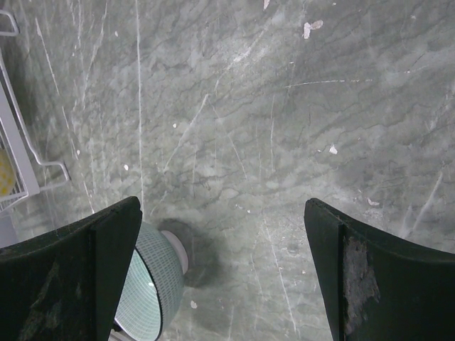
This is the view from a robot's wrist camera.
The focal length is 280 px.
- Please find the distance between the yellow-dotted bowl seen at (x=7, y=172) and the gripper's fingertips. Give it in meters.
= 0.390
